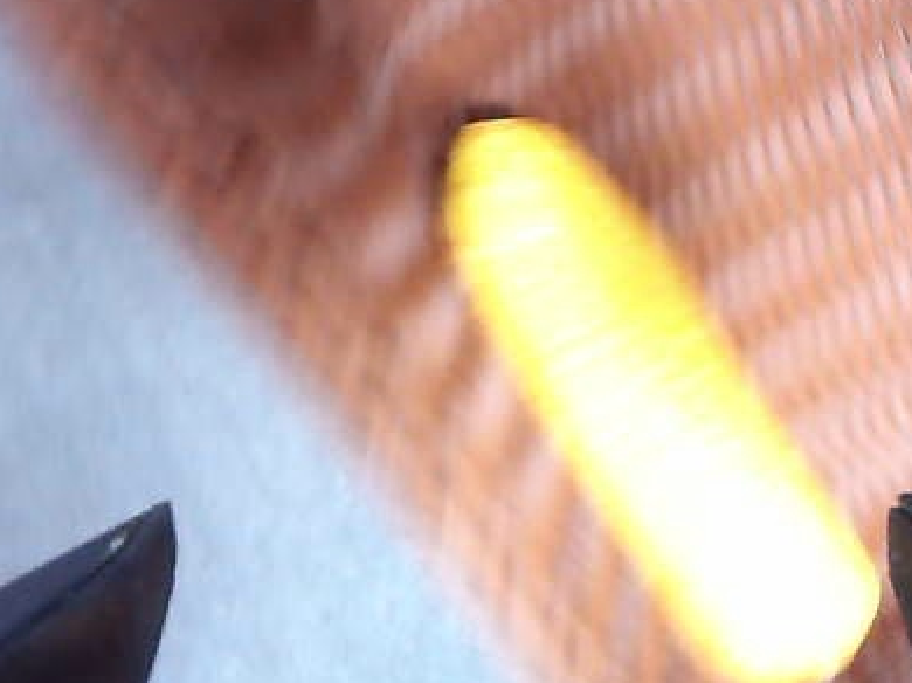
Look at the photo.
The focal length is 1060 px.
the oblong yellow vegetable @ <658, 405> sideways distance from gripper: right 0.032 m
the oblong yellow vegetable @ <658, 405> offset from the fingertips along pointing direction: 0.138 m
